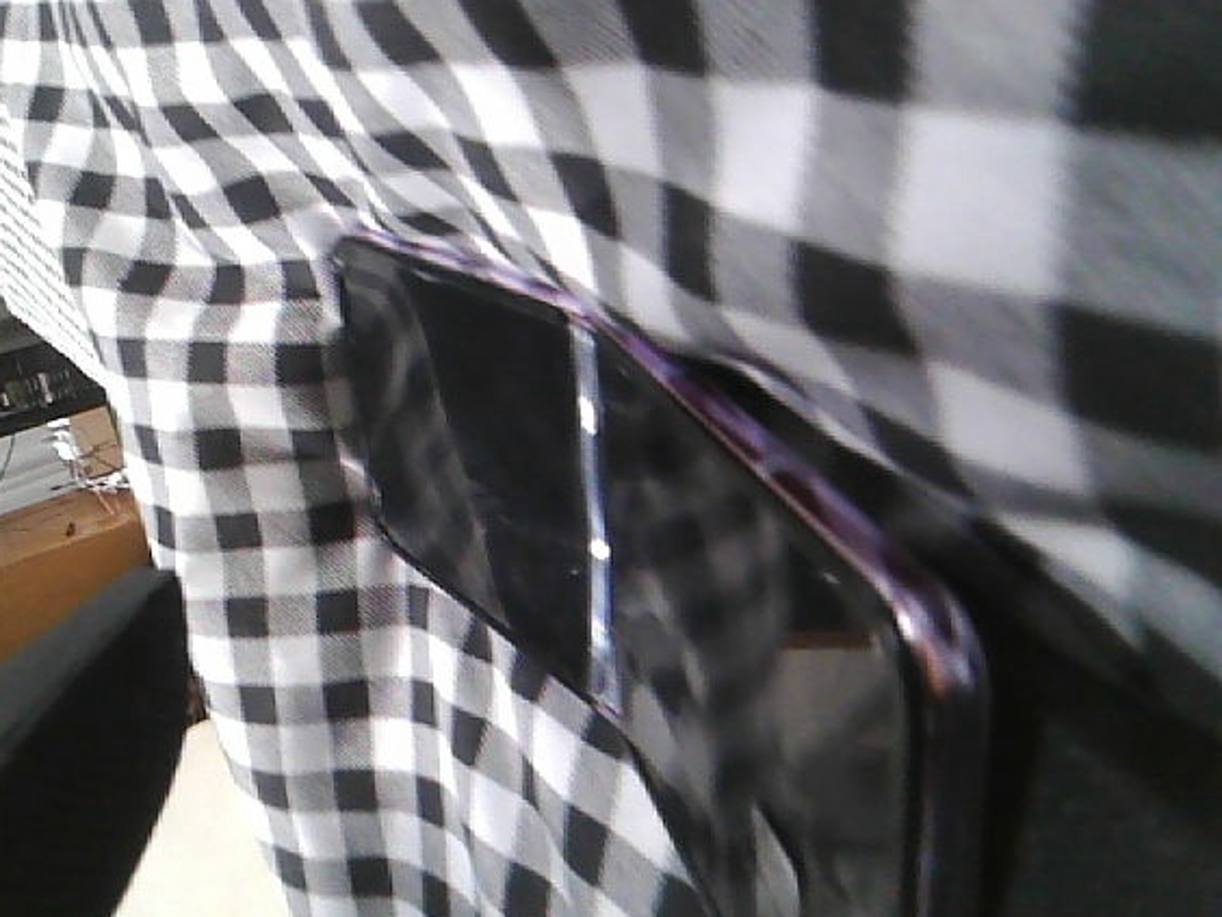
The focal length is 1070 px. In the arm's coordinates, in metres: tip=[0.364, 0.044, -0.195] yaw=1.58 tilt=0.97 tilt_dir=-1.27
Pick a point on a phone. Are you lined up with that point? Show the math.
Phone: at (785, 675)
Spot straight below the gripper: (715, 540)
Offset right in the image: about 0.017 m
Offset up in the image: about -0.003 m
Image right, in the arm's axes = (cos(yaw), sin(yaw)) = (cos(1.58), sin(1.58)) = (-0.009, 1.000)
Image up, in the arm's axes = (-sin(yaw), cos(yaw)) = (-1.000, -0.009)
Move = offset right * image right + offset up * image up = 0.017 * (-0.009, 1.000) + (-0.003) * (-1.000, -0.009) = (0.003, 0.017) m
Goal = tip + move = (0.364, 0.044) + (0.003, 0.017) = (0.367, 0.061) m
Distance to move = sqrt(0.003^2 + 0.017^2) = 0.017 m
Lined up (within 0.02 m)? 0.017 < 0.02, so yes
